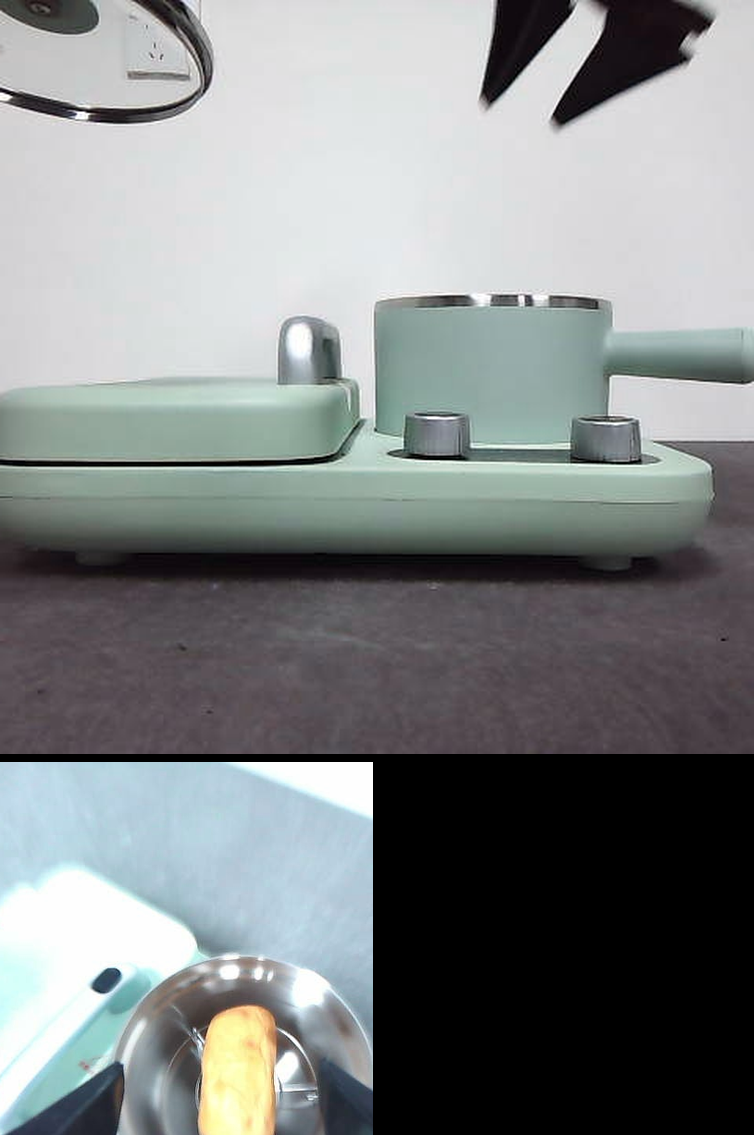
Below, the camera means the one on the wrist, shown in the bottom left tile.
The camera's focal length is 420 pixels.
**Question:** Operator question: is the orange-brown potato located at column 238, row 1079 on the right of the gripper? Answer yes or no.
**Answer:** Yes.

**Question:** From the hand camera, give the orange-brown potato located at column 238, row 1079's vertical offset from the gripper centerline. (Unit: centimetres) Answer in a sentence.
**Answer:** I'd say 7.3 centimetres down.

**Question:** Distance from the jaw tips to the orange-brown potato located at column 238, row 1079 along the approach axis, in centimetres? Tell me briefly.
**Answer:** 10.0 centimetres from the fingertips.

